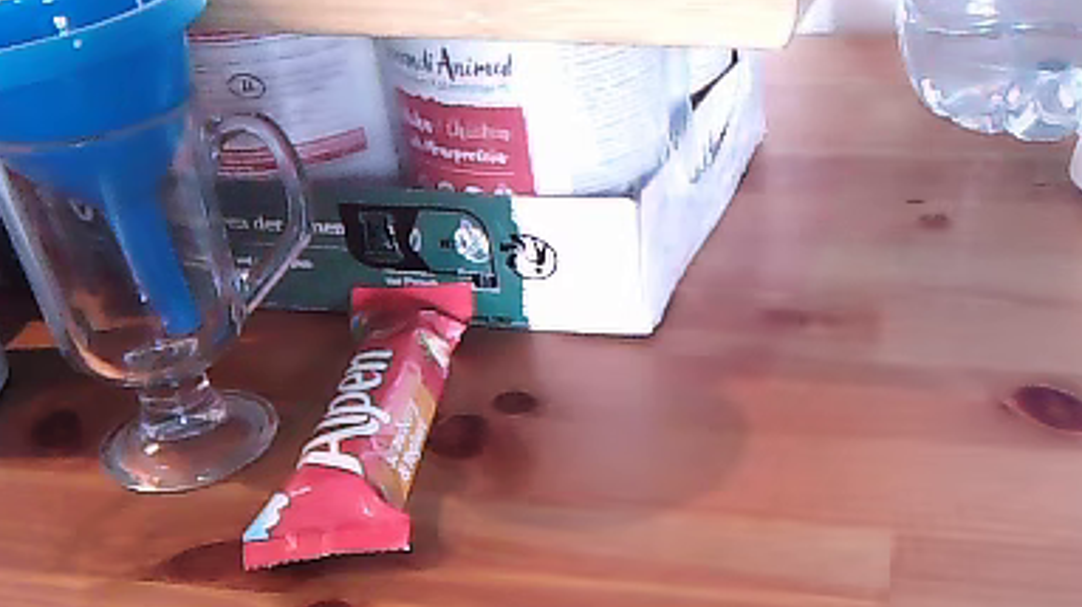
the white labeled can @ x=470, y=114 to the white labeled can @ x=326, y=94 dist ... 63 mm
